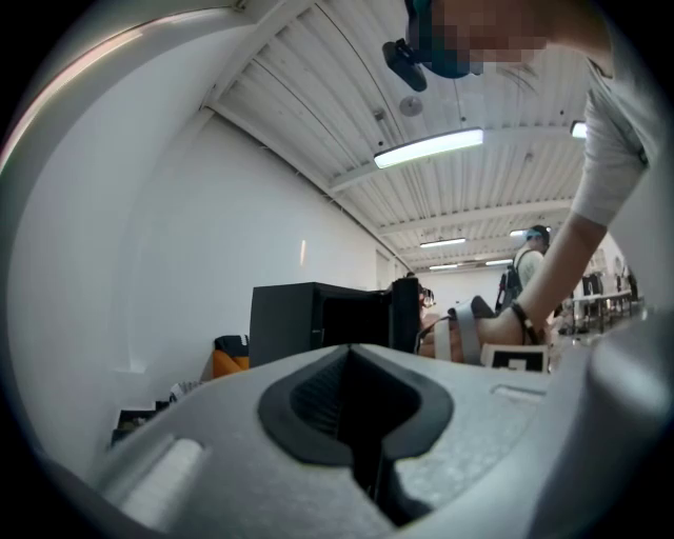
<question>Determine whether pixel (425, 142) or pixel (394, 145) is closer to the camera.</question>
<answer>pixel (425, 142)</answer>
<question>Determine whether pixel (205, 186) or pixel (480, 185) is closer to the camera.</question>
<answer>pixel (205, 186)</answer>
<question>Determine whether pixel (351, 237) or pixel (452, 277) is closer to the camera.</question>
<answer>pixel (351, 237)</answer>
<question>Tell me the distance from the viewpoint to pixel (348, 126). [cm]</question>
<answer>152</answer>
<question>How distant is pixel (425, 142) from pixel (394, 145), in cm?</question>
<answer>58</answer>
